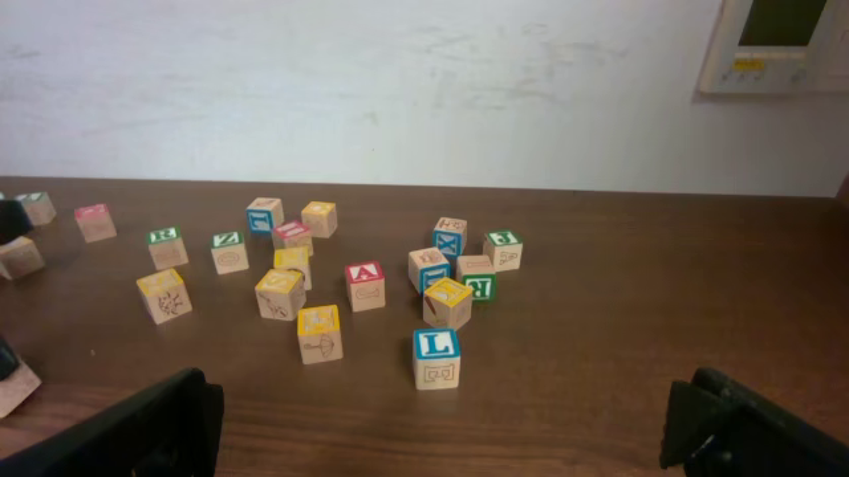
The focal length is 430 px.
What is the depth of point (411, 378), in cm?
31.5
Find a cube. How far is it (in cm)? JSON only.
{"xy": [434, 342], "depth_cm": 30.2}
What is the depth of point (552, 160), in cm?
60.8
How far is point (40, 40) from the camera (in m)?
0.55
